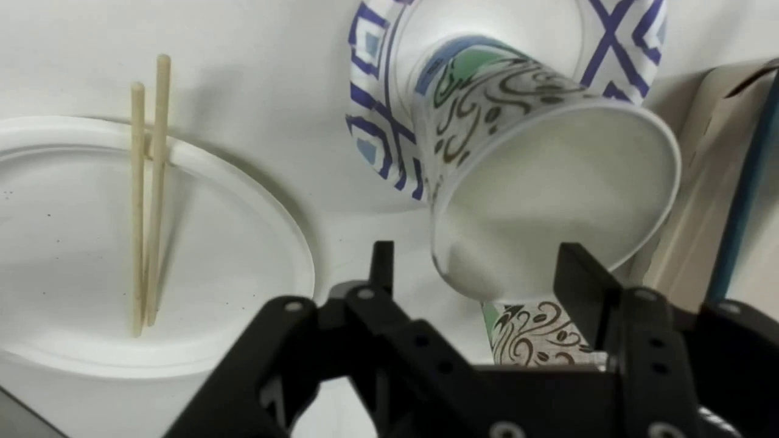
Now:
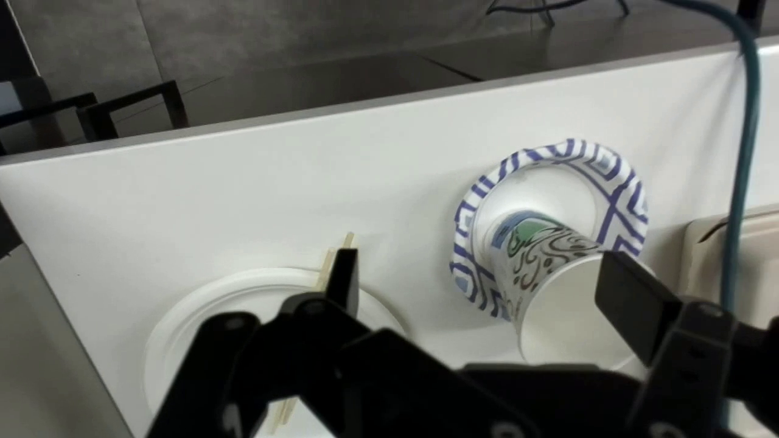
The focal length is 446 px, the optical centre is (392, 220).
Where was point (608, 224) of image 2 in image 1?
[599, 62]
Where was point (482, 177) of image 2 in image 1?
out of view
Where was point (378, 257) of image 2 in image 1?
[238, 104]
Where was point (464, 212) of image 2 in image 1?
[363, 25]
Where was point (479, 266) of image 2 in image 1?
[397, 123]
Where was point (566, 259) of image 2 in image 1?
[525, 108]
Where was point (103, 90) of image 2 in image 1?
out of view
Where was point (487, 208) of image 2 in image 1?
[414, 30]
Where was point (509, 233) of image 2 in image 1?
[441, 69]
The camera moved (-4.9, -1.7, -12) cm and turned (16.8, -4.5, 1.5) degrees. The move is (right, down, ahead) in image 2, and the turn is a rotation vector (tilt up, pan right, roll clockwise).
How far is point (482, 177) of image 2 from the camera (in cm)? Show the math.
Same point in image 1: out of view, so can't triangulate
Depth ≈ 30.9 cm
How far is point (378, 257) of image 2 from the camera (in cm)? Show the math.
Same point in image 1: (238, 104)
Lens distortion: small
With the camera's turn undone = (238, 104) rotated by (-16.8, 4.5, -1.5) degrees = (279, 242)
Parallax in x = 279 - 378 = -99 px
Pixels from centre = 279 - 392 = -113 px
Depth = (focal length × move right - pixels from centre × move ahead) / parallax = (446 × (-4.9) - (-113) × (-12)) / (-99) = (-2185.4 - 1356) / (-99) = -3541.4 / (-99) = 35.8 cm
